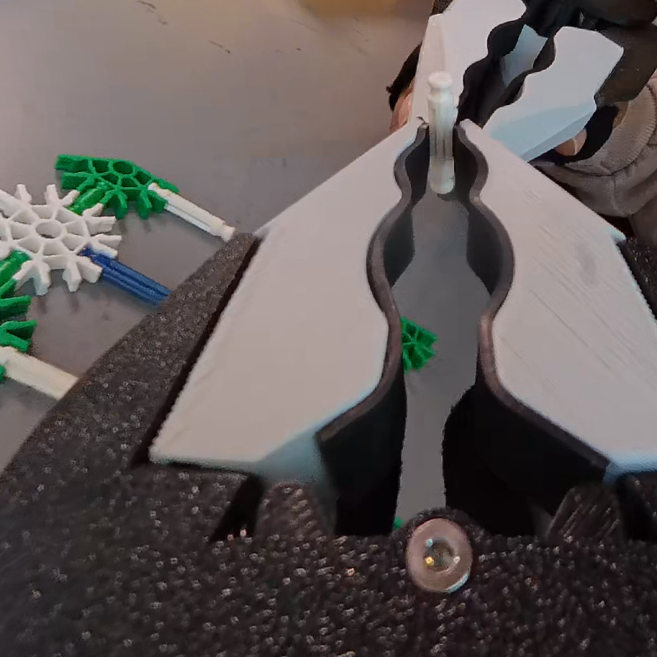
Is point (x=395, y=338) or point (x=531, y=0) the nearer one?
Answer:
point (x=395, y=338)
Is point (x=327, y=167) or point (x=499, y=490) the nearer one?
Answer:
point (x=499, y=490)
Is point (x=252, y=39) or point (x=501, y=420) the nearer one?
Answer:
point (x=501, y=420)
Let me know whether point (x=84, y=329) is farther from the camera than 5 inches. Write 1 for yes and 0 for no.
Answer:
1
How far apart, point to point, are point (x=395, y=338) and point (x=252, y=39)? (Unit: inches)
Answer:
around 11 inches
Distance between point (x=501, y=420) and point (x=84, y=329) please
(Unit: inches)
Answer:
around 6 inches
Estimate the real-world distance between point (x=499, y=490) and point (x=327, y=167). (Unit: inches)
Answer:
around 6 inches
